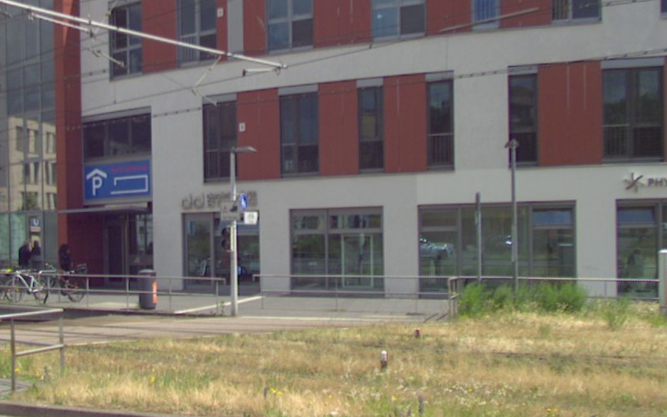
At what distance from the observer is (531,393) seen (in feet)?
30.9

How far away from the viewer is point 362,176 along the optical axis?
26.7 metres

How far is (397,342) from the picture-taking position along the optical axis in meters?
14.3

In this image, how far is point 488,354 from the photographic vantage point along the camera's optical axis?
12.4 meters

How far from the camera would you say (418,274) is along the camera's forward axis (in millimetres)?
26279

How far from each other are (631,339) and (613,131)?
12790mm

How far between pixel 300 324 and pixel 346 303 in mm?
6747

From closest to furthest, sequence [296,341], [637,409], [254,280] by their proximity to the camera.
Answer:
[637,409] < [296,341] < [254,280]

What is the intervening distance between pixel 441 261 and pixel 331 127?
5.26 m

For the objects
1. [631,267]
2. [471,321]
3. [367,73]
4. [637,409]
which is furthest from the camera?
[631,267]

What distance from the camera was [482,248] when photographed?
26145 millimetres

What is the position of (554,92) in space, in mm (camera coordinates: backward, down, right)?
(-26054, -3243, 6127)

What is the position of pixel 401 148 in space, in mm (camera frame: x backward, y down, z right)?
(-26478, -1778, 1945)

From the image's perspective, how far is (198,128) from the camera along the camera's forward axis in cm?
2834

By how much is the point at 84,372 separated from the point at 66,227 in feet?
70.8

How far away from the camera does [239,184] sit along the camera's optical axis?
2787 centimetres

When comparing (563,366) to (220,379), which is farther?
(563,366)

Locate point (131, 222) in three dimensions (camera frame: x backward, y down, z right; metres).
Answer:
(-31.02, 0.48, -7.73)

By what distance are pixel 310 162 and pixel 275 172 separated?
4.01ft

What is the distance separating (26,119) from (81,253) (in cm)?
582

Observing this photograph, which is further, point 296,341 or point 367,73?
point 367,73

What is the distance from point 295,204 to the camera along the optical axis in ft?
89.0

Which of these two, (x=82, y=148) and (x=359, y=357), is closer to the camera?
(x=359, y=357)
